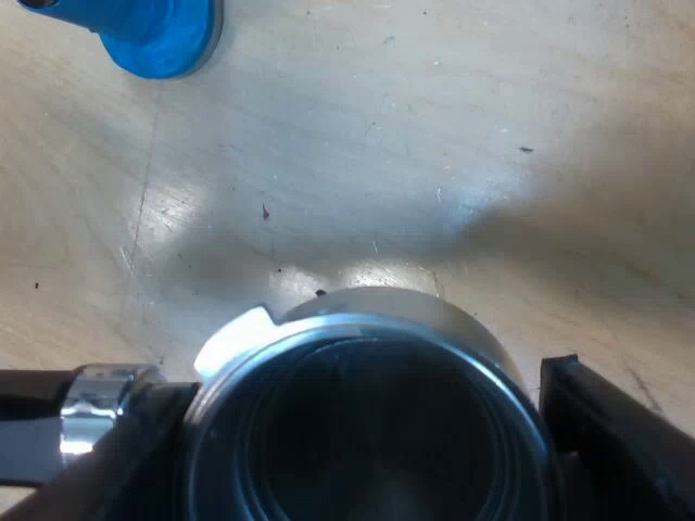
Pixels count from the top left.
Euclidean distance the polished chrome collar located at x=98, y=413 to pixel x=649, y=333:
17.8 cm
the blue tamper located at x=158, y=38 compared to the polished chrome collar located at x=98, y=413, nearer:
the polished chrome collar
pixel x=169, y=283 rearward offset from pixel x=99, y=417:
15.4 cm
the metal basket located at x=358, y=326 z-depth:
9.7 cm
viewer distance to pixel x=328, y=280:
26.0 cm
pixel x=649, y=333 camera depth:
22.7 cm
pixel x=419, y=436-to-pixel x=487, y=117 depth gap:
10.9 cm
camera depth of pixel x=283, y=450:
12.4 cm
